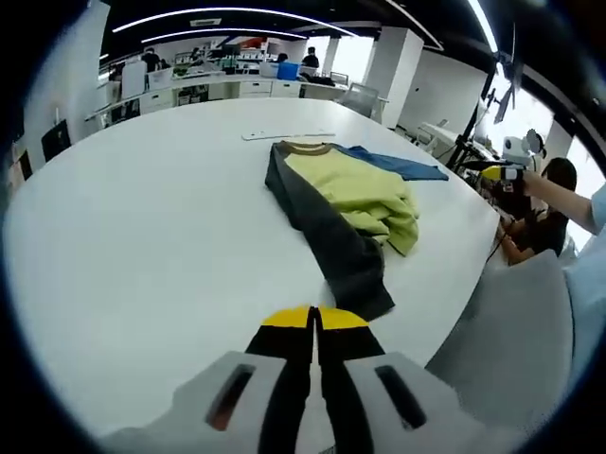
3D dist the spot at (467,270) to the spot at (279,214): 346 millimeters
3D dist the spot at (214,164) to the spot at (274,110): 500 millimeters
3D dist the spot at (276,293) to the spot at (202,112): 784 millimeters
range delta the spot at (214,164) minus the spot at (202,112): -267 millimeters
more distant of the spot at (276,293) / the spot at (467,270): the spot at (467,270)
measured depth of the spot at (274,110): 721 millimeters
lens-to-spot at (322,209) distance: 272 millimeters
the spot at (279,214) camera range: 290 millimeters
